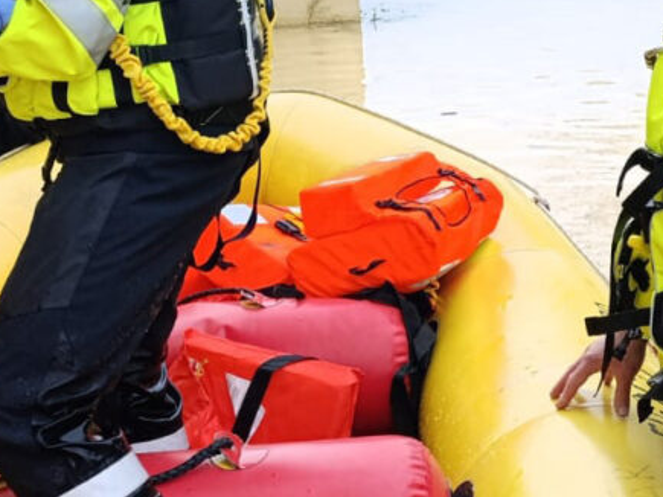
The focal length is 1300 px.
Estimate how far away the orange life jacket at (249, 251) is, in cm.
391.4
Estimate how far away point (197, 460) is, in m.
2.365
